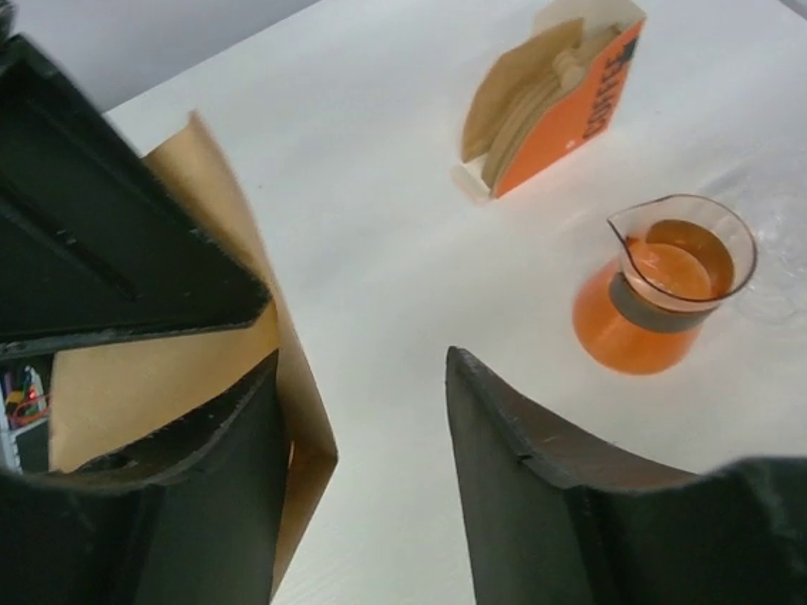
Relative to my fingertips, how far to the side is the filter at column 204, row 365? Just about 4.2 centimeters to the left.
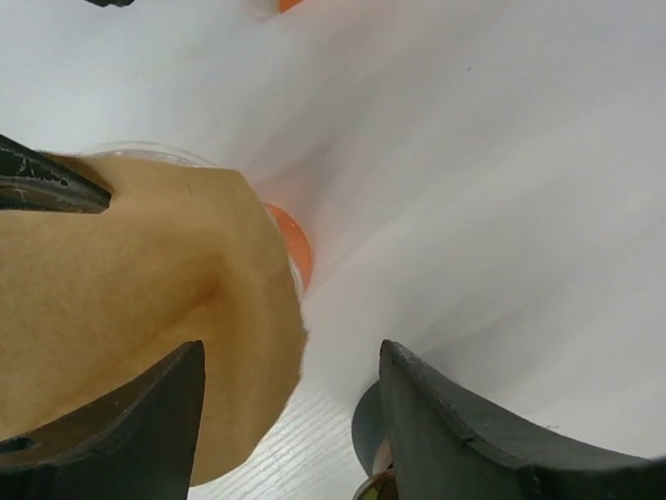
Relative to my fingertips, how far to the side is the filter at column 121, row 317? Just about 5.7 centimeters to the left.
